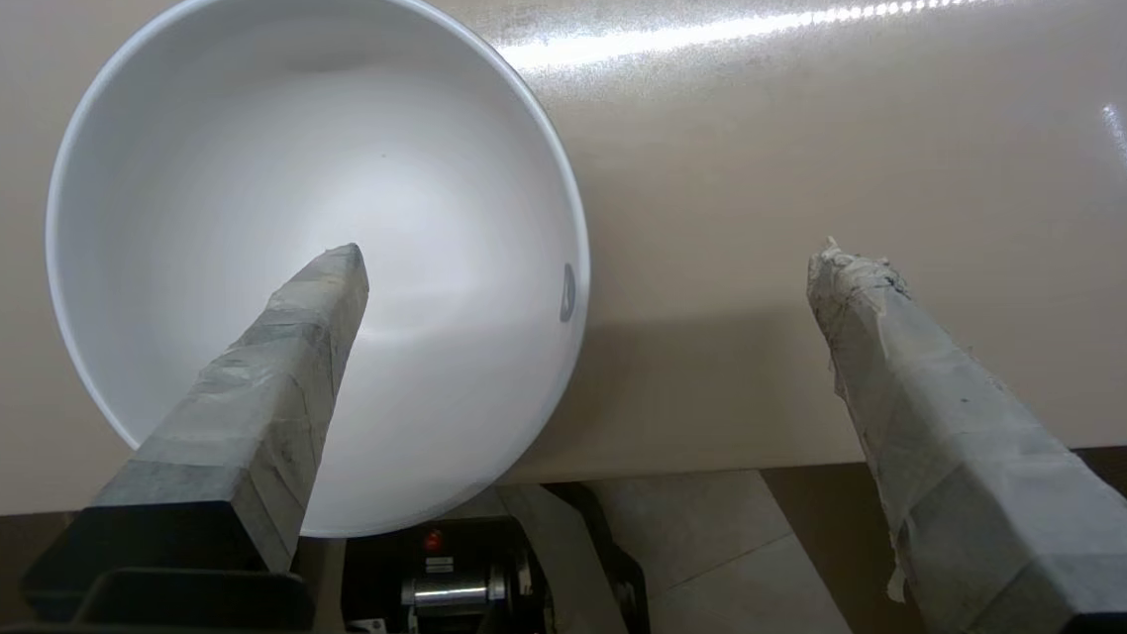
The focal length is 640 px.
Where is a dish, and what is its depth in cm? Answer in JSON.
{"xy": [302, 171], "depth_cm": 16.6}
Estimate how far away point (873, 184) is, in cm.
17.7
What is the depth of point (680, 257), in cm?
18.5
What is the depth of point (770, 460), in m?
0.19
